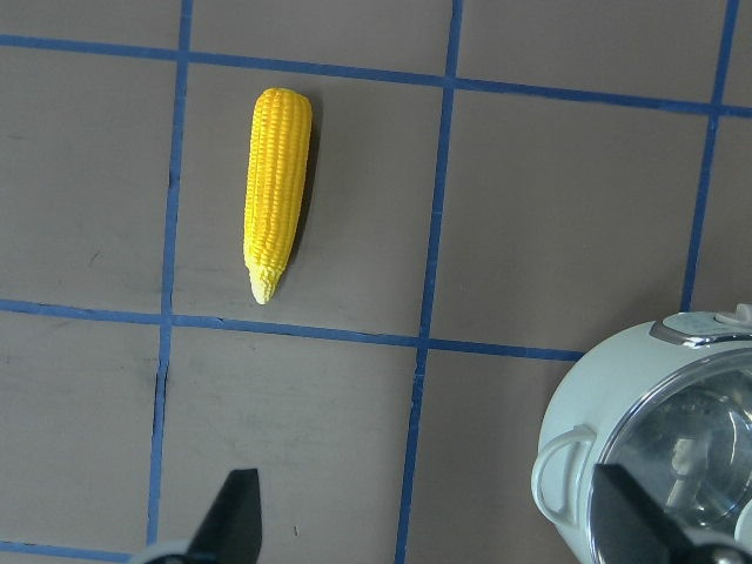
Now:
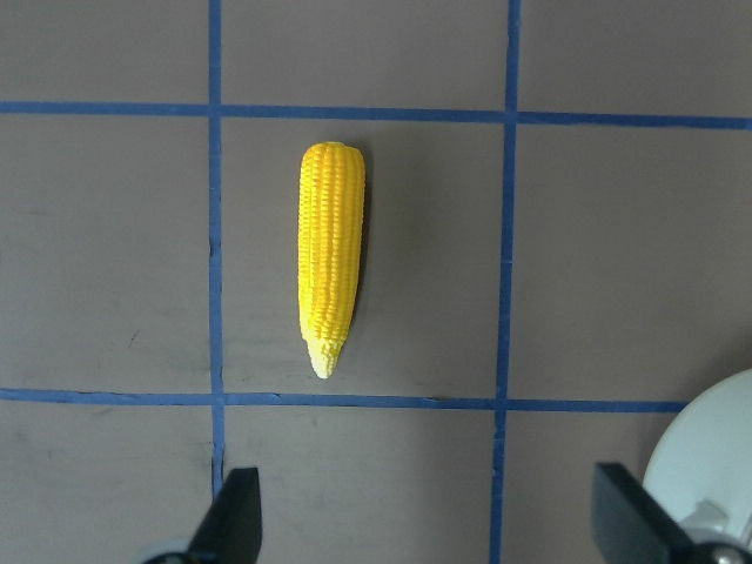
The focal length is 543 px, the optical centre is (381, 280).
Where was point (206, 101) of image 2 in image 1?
[175, 47]
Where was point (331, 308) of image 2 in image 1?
[271, 237]
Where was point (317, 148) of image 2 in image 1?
[268, 92]
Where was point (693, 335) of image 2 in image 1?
[601, 293]
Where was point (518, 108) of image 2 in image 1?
[457, 75]
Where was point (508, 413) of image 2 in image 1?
[429, 351]
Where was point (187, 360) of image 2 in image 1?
[141, 281]
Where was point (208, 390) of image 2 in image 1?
[158, 311]
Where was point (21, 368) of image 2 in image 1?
out of view
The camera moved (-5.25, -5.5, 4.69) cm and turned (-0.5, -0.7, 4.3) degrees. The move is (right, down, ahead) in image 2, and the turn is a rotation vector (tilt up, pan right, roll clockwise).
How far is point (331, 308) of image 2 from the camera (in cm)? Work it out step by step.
In image 1: (271, 237)
Lens distortion: small
Without the rotation = (271, 237) rotated by (0.5, 0.7, -4.3) degrees = (275, 240)
Disparity in y = 240 - 308 = -68 px
Pixels from centre = 240 - 280 = -40 px
Depth = (focal length * move down - pixels from centre * move ahead) / disparity = (543 * (-5.5) - (-40) * 4.69) / (-68) = (-2986.5 - (-187.6)) / (-68) = -2798.9 / (-68) = 41.2 cm
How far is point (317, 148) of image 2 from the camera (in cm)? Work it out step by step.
In image 1: (268, 92)
Lens distortion: small
Without the rotation = (268, 92) rotated by (0.5, 0.7, -4.3) degrees = (261, 96)
Disparity in x = 261 - 317 = -56 px
Pixels from centre = 261 - 381 = -120 px
Depth = (focal length * move right - pixels from centre * move ahead) / disparity = (543 * (-5.25) - (-120) * 4.69) / (-56) = (-2850.75 - (-562.8)) / (-56) = -2287.95 / (-56) = 40.9 cm
